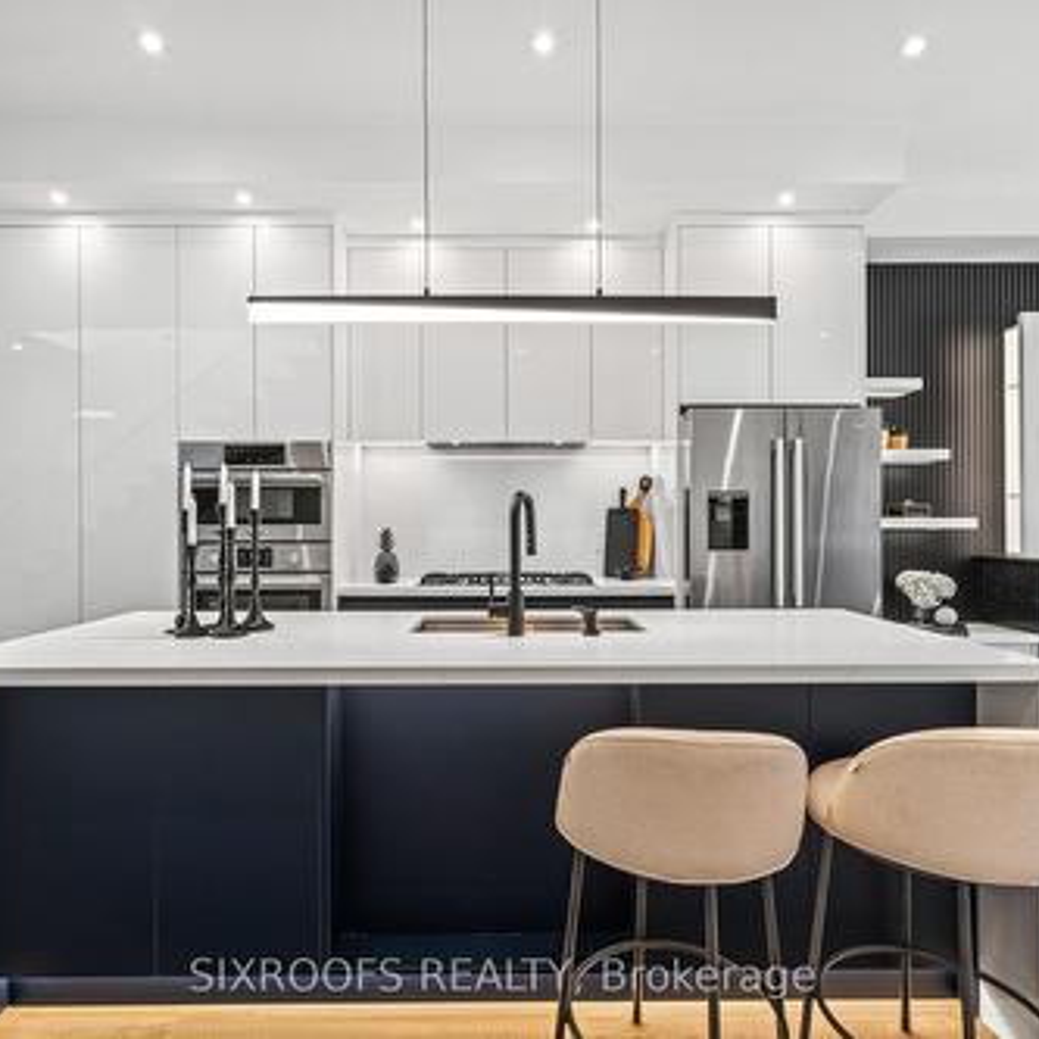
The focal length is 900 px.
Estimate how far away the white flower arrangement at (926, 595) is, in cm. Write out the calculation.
Opposite edges: (894, 586), (958, 586)
True span ≈ 33.4 cm
Apparent span = 958 - 894 = 64 px
Depth = focal length × true span / apparent span = 900 × 33.4 / 64 = 469.7 cm
